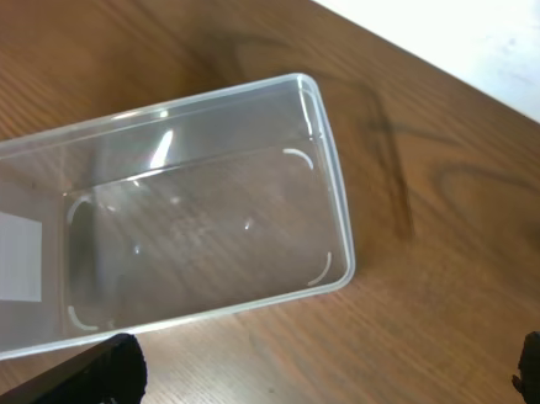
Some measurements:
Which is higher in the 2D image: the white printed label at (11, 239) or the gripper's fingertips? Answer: The white printed label at (11, 239)
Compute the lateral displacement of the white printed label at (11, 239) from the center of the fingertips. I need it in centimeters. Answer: Left: 28.9 cm
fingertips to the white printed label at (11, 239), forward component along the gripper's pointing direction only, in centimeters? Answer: About 24.9 cm
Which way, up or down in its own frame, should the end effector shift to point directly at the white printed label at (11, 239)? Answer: Down
